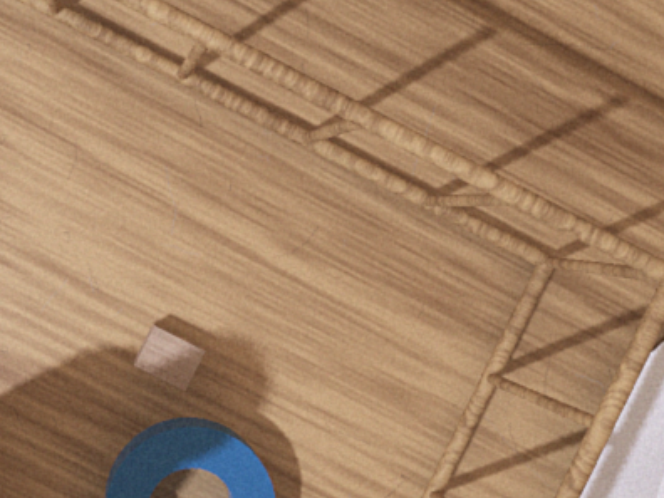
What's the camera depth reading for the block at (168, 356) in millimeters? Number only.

424

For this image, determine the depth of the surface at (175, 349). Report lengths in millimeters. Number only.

424

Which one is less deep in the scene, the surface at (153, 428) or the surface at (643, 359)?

surface at (643, 359)

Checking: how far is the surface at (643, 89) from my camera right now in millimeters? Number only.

469

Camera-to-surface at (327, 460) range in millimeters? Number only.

449

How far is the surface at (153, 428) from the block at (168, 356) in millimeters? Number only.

28

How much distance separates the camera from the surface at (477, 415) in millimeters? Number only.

452

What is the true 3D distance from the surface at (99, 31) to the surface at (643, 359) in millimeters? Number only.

217

